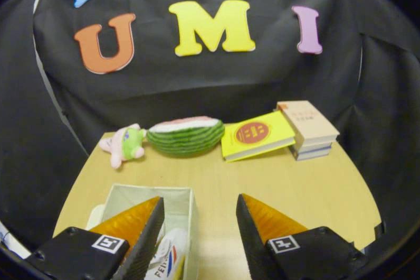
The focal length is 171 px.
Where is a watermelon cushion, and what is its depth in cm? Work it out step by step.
Position in the image: (186, 136)
Edges: (149, 143), (224, 130)
Apparent span = √((224 - 149)² + (143 - 130)²) = 76 px
Real span ≈ 27.3 cm
Distance from the camera = focal length · real span / apparent span = 171 · 27.3 / 76 = 61.4 cm
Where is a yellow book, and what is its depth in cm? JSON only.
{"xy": [257, 136], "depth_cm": 58.6}
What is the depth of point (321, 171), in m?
0.460
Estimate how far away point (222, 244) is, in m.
0.310
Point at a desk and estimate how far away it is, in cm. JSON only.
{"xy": [307, 188], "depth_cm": 41.5}
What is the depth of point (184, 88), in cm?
73.8
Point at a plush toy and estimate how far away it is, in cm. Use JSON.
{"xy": [125, 143], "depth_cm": 54.1}
